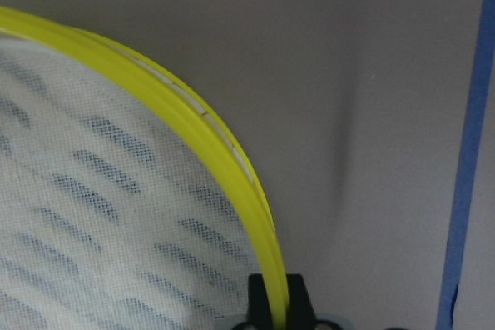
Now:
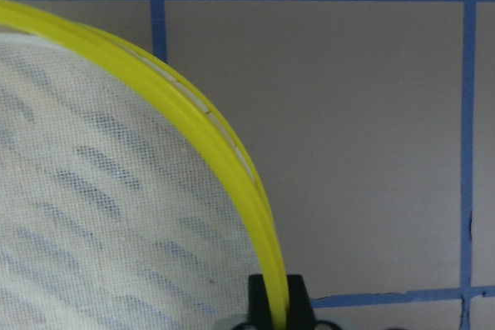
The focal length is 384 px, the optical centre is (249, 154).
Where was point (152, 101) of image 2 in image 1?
moved
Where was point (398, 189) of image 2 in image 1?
[351, 242]
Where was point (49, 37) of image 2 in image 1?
moved
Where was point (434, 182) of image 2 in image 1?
[408, 237]
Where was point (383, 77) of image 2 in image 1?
[345, 67]
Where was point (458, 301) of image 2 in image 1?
out of view
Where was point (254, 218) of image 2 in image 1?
moved
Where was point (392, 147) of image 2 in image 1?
[348, 178]
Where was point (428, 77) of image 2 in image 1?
[415, 75]
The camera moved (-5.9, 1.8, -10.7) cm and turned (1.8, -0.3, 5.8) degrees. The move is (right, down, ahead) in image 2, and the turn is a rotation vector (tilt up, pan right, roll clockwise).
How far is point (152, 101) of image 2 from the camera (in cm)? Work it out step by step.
Same point in image 1: it moved, so can't triangulate
Depth ≈ 11.3 cm
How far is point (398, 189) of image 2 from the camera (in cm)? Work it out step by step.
Same point in image 1: (351, 242)
Lens distortion: small
With the camera's turn undone = (351, 242) rotated by (-1.8, 0.3, -5.8) degrees = (363, 244)
Shift in y = 244 - 189 = 55 px
Pixels from centre = 244 - 154 = 90 px
Depth = (focal length * move down - pixels from centre * move ahead) / shift = (384 * 1.8 - 90 * (-10.7)) / 55 = (691.2 - (-963)) / 55 = 1654.2 / 55 = 30.1 cm
